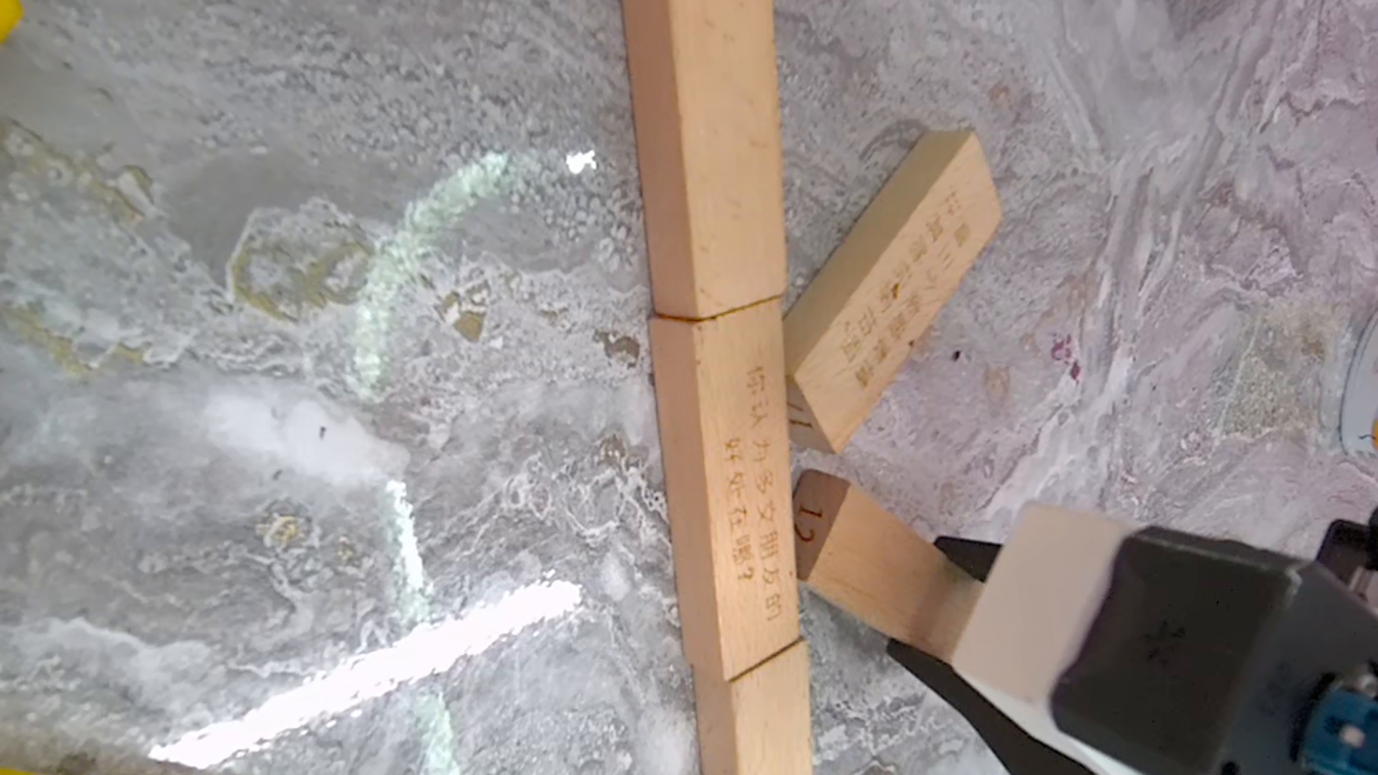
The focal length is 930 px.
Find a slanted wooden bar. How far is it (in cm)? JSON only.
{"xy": [892, 286], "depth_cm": 21.0}
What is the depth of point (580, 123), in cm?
16.7
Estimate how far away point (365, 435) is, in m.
0.155
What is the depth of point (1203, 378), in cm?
35.7
